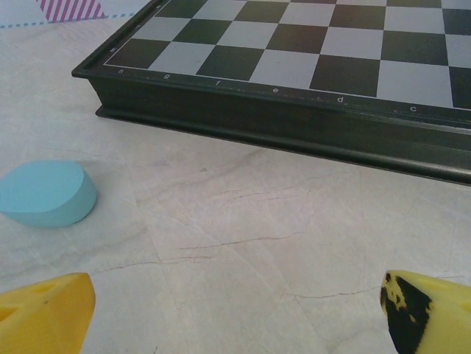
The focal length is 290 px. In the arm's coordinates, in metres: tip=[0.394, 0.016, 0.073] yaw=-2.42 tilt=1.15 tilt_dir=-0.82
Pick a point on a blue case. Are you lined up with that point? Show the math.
Blue case: pixel (45, 193)
Spot straight below the gripper: (246, 330)
Gap right in the image: about -0.118 m
Gap up in the image: about 0.072 m
Image right, in the arm's axes = (cos(yaw), sin(yaw)) = (cos(-2.42), sin(-2.42)) = (-0.751, -0.661)
Image up, in the arm's axes = (-sin(yaw), cos(yaw)) = (0.661, -0.751)
Move = gap right * image right + gap up * image up = -0.118 * (-0.751, -0.661) + 0.072 * (0.661, -0.751) = (0.136, 0.024) m
Goal = tip + move = (0.394, 0.016) + (0.136, 0.024) = (0.530, 0.040) m
Length of the move = sqrt(0.136^2 + 0.024^2) = 0.138 m
Lined up (within 0.02 m)? 0.138 >= 0.02, so no
